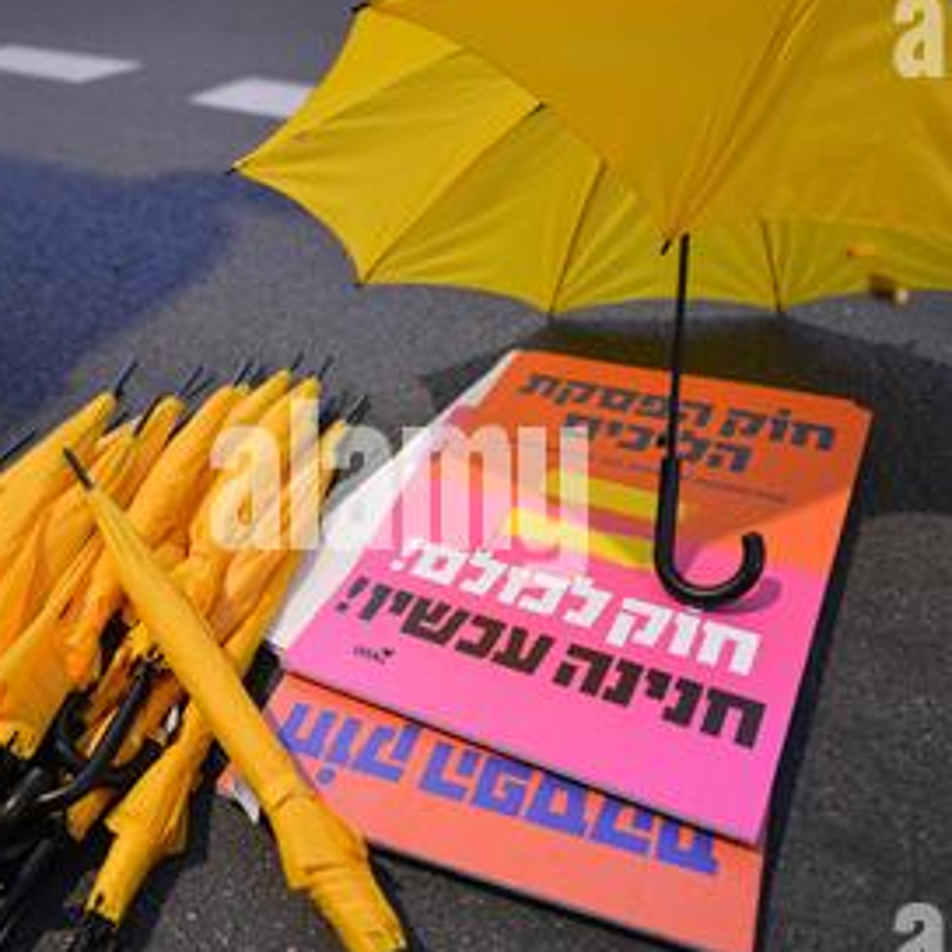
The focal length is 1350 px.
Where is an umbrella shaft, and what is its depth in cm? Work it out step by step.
Pixel: (677, 344)
Opposite edges: (670, 460), (687, 232)
Apparent span = sqrt((687 - 670)^2 + (460 - 232)^2) = 229 px
Actual span: about 28.1 cm
Depth = focal length * actual span / apparent span = 1350 * 28.1 / 229 = 165.7 cm
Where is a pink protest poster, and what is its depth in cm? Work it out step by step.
Pixel: (593, 600)
Opposite edges: (292, 670), (845, 516)
Apparent span = sqrt((845 - 292)^2 + (670 - 516)^2) = 574 px
Actual span: about 69.7 cm
Depth = focal length * actual span / apparent span = 1350 * 69.7 / 574 = 163.9 cm
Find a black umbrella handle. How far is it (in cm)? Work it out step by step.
Pixel: (673, 484)
Opposite edges: (666, 250), (705, 607)
Apparent span = sqrt((705 - 666)^2 + (607 - 250)^2) = 359 px
Actual span: about 42.8 cm
Depth = focal length * actual span / apparent span = 1350 * 42.8 / 359 = 160.9 cm
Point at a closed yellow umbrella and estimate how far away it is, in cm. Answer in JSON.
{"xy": [264, 761], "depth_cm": 139.1}
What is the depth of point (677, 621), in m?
1.614
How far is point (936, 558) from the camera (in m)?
1.750
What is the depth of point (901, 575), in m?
1.727
